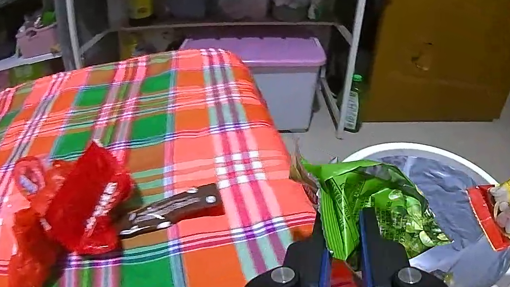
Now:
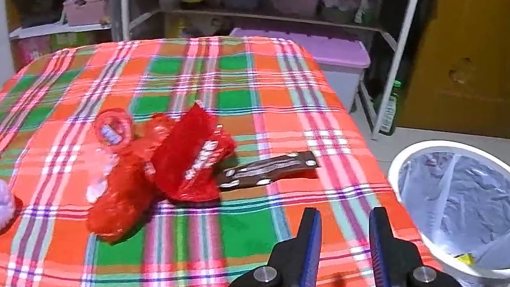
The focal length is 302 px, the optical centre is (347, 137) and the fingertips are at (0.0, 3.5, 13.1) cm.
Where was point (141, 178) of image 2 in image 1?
[42, 233]
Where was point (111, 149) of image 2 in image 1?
[28, 200]
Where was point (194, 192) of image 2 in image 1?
[94, 242]
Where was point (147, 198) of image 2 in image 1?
[52, 252]
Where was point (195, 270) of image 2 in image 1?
out of view
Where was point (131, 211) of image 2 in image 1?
[38, 269]
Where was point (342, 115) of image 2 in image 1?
[263, 131]
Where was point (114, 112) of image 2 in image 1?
[26, 161]
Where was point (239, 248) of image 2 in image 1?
out of view
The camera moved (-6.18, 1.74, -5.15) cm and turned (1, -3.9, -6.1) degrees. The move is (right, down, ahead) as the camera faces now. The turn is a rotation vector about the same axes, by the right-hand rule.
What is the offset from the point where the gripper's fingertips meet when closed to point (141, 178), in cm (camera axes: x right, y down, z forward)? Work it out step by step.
In image 1: (42, 233)
Lens distortion: too large to triangulate
Depth ≈ 18.3 cm
Right of the camera ≈ -15.2 cm
Down from the camera ≈ 3.0 cm
Offset = (right, down, depth) - fingertips = (-15.2, 3.0, 18.3) - (0.0, 3.5, 13.1) = (-15.2, -0.5, 5.2) cm
Is that point where the fingertips would close? no
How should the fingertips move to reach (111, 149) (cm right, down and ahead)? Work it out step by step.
In image 1: (28, 200)
Lens distortion: too large to triangulate
Depth ≈ 23.1 cm
Right of the camera ≈ -23.4 cm
Down from the camera ≈ 1.2 cm
Offset = (right, down, depth) - fingertips = (-23.4, 1.2, 23.1) - (0.0, 3.5, 13.1) = (-23.4, -2.3, 10.0) cm
Is that point where the fingertips would close? no
